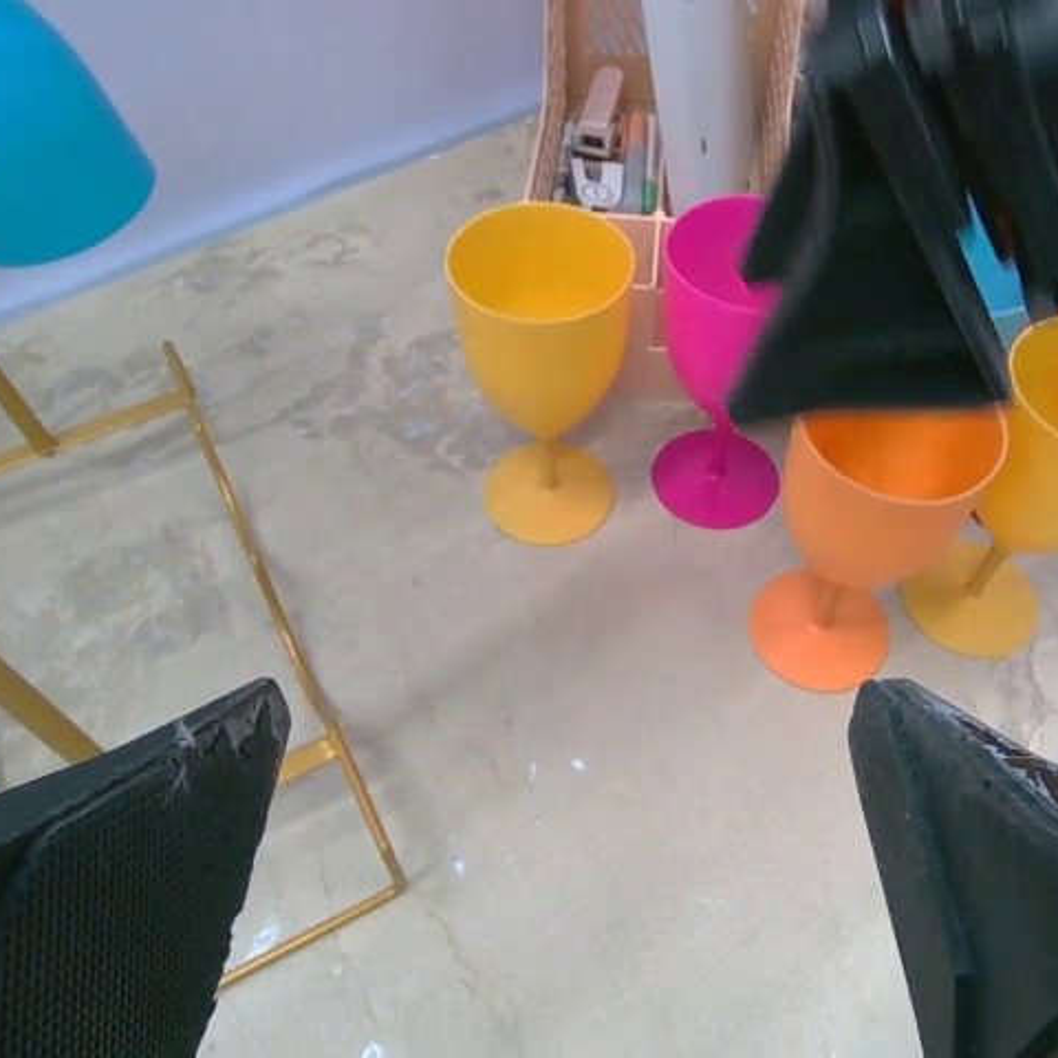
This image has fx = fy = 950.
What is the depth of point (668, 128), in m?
0.531
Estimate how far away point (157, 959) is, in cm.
10.7
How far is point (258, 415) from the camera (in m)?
0.575
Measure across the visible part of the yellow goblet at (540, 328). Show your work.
Real size ≈ 18.2 cm
Edge pixels: (540, 203), (540, 543)
Apparent size = 543 − 203 = 340 px
